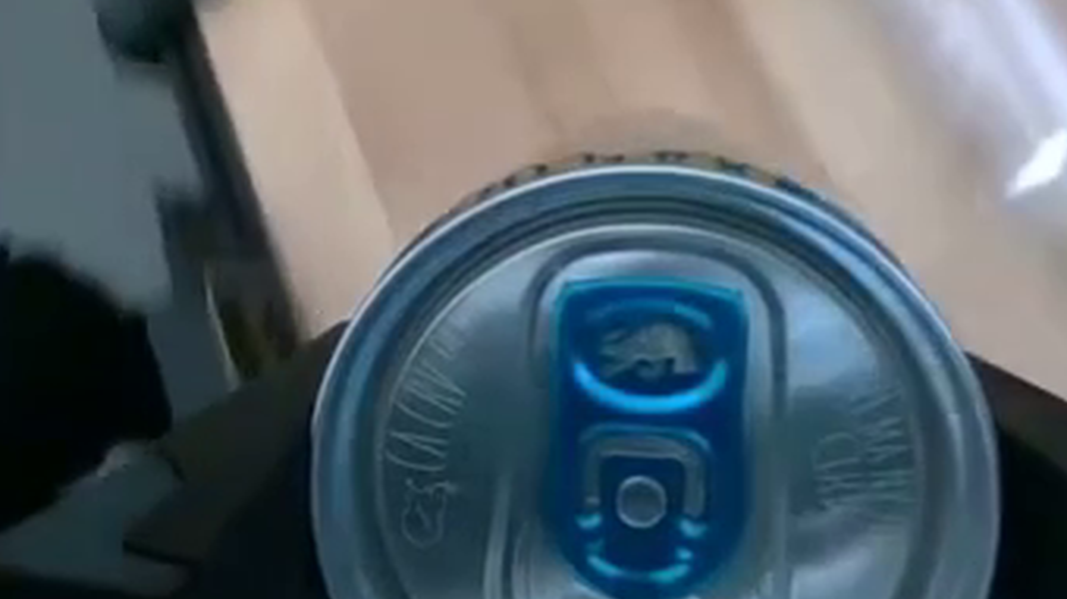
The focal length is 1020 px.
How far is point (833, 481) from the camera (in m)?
0.070
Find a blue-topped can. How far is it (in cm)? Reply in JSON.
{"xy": [660, 478], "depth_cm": 7.0}
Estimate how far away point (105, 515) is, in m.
0.065
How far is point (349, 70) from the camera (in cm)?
37.3
